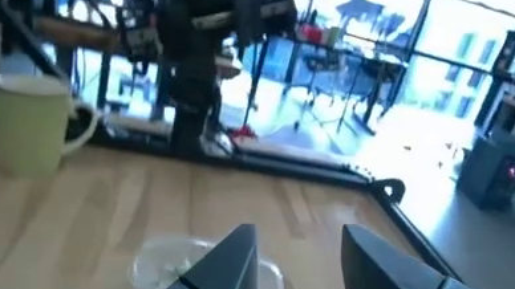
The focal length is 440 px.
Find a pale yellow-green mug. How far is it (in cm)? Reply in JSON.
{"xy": [36, 104], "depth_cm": 54.0}
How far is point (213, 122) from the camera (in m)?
0.776
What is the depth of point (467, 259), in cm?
259.5
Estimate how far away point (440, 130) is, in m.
4.598
